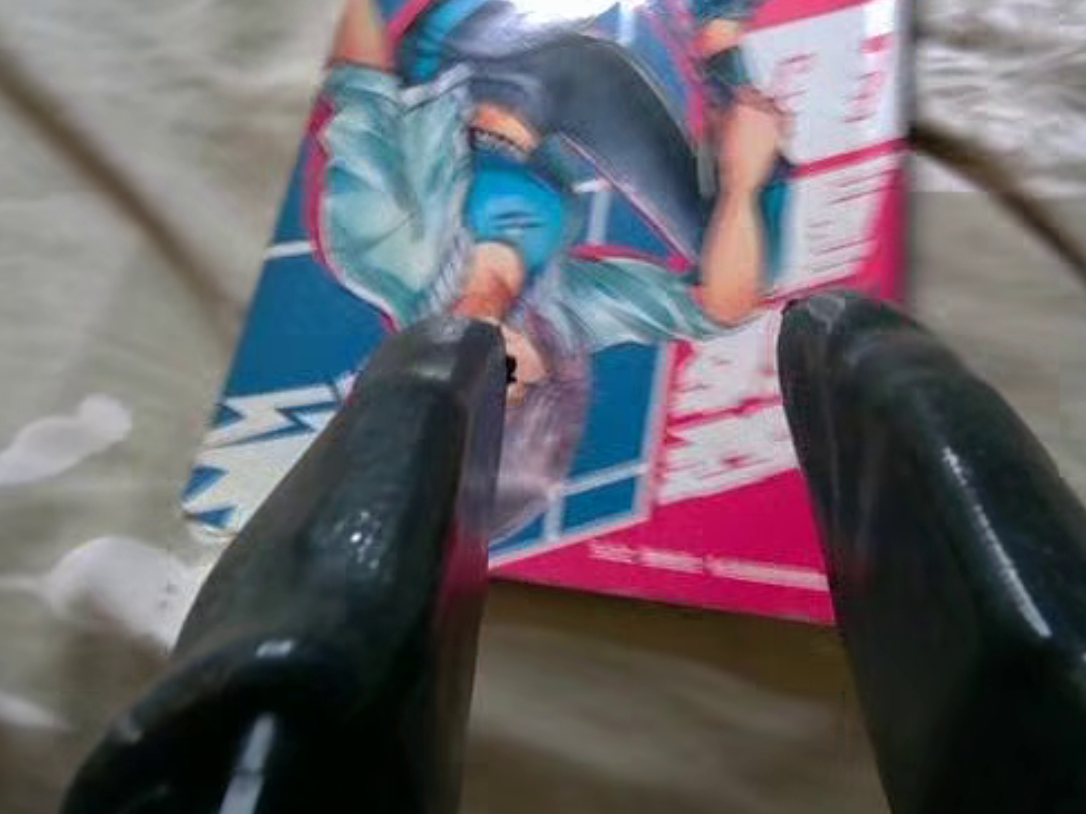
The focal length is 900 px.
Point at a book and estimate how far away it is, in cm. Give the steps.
Location: (609, 119)
Opposite edges: (300, 152), (902, 242)
Span in pixels = sqrt((902 - 300)^2 + (242 - 152)^2) = 609 px
True span ≈ 14.9 cm
Distance = focal length * true span / span in pixels = 900 * 14.9 / 609 = 22.0 cm
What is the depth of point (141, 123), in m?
0.243
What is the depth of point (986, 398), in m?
0.070
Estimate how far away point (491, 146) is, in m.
0.220
